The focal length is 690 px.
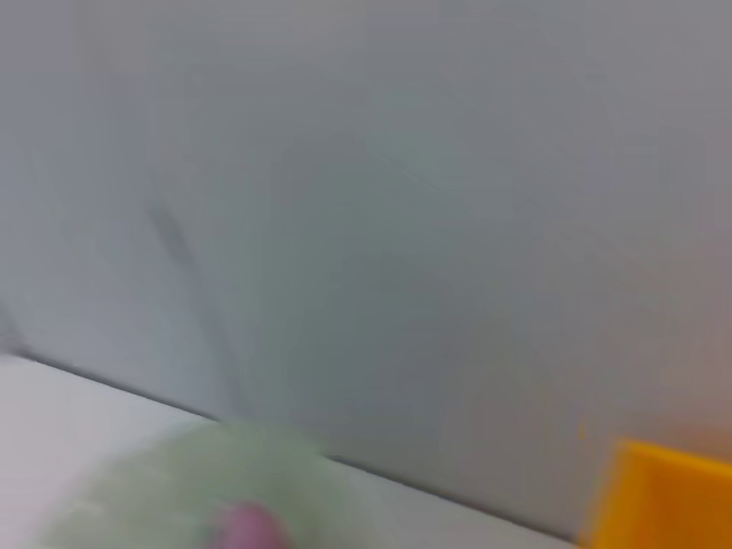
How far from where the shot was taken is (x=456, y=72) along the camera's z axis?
34.8 cm

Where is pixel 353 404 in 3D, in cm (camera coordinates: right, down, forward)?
(-1.5, 10.0, 54.1)

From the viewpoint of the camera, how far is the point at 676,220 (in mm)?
324

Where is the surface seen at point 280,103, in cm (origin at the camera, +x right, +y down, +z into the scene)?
(-5.7, -10.6, 42.6)

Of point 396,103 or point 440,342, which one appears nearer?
point 396,103

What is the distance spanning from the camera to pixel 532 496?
1.554ft

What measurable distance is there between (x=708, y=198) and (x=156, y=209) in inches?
16.25

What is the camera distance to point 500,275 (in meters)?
0.397

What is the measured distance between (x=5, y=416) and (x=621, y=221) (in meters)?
0.710

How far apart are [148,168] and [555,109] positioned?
13.23 inches

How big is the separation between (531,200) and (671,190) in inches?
2.71

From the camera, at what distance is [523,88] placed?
0.333m

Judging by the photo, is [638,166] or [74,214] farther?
[74,214]

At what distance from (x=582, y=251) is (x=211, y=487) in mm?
349

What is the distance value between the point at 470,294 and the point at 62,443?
1.636 feet

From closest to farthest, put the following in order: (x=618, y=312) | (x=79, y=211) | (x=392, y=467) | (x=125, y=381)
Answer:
(x=618, y=312)
(x=392, y=467)
(x=79, y=211)
(x=125, y=381)

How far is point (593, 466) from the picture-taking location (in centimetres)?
42.9

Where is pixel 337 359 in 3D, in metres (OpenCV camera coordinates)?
(-0.027, 0.064, 0.524)

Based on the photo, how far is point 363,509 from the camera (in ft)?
1.772

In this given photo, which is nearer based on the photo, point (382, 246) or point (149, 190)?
point (382, 246)

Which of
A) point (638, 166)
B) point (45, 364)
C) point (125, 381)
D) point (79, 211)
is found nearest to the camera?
point (638, 166)

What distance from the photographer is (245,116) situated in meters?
0.449

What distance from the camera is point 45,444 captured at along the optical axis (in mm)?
712
